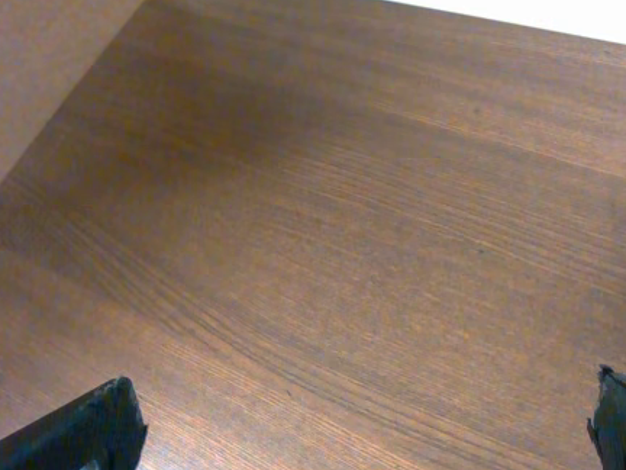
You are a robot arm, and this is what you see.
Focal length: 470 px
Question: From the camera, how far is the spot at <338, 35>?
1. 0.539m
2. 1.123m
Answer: 1. 0.539m

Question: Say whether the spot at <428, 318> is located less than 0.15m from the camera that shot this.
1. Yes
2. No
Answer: 2. No

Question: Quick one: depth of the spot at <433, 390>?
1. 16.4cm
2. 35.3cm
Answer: 2. 35.3cm

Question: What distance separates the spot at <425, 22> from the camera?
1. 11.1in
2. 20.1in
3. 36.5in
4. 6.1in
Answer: 2. 20.1in

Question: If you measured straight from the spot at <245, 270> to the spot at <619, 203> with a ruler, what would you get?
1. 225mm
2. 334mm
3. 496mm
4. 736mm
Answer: 2. 334mm

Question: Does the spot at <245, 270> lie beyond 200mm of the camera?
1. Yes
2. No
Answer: 1. Yes

